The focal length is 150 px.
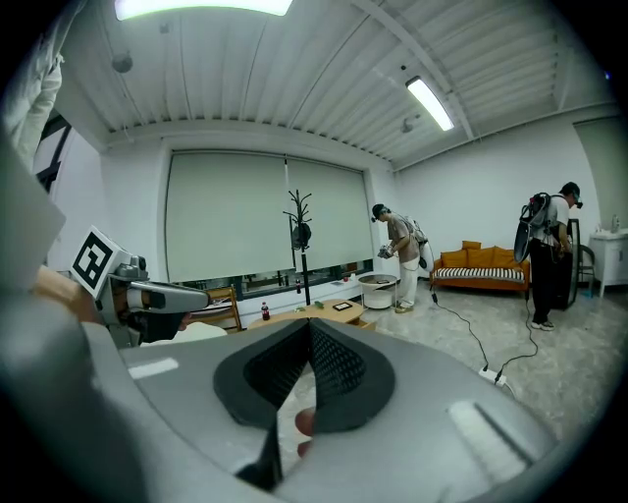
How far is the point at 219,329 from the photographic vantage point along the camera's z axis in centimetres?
110.0

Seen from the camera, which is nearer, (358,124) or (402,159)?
(358,124)

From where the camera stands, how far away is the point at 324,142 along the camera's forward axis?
2274 millimetres

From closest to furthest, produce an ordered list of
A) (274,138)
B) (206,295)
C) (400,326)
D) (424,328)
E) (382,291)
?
(206,295) < (424,328) < (400,326) < (274,138) < (382,291)

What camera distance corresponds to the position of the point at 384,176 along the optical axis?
3.085 meters

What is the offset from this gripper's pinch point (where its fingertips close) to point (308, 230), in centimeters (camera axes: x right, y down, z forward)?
(0.0, -20.6, 164.8)

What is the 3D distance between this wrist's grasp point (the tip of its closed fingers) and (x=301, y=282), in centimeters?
240.0

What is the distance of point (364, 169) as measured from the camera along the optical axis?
9.641 ft

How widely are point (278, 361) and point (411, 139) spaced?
3.592 metres

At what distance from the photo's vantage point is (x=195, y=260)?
162.5 cm

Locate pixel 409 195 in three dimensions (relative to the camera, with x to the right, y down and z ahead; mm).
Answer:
(2390, -1148, 3067)

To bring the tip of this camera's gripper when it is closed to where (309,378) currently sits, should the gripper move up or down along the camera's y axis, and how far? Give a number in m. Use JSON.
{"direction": "down", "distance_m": 1.011}

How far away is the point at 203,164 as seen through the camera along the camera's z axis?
5.558 feet

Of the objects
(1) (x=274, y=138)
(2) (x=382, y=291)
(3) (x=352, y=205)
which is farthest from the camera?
(3) (x=352, y=205)

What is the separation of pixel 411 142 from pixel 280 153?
2611 mm

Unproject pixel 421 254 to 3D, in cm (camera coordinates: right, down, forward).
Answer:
(156.8, 16.3, 179.3)

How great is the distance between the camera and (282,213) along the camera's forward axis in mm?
2176

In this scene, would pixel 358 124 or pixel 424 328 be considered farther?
pixel 358 124

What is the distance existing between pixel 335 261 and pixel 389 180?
2417mm

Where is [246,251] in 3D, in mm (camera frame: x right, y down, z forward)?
(-842, 118, 1926)

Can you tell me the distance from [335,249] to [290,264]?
0.833 metres

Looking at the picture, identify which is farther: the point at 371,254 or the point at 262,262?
the point at 371,254

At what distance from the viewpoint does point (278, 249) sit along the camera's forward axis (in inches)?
83.48

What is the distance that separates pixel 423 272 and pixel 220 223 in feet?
13.345

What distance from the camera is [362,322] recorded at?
108.7cm

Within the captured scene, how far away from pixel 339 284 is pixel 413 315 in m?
1.195

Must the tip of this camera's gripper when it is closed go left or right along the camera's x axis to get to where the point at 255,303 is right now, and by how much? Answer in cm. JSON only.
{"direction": "left", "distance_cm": 70.4}
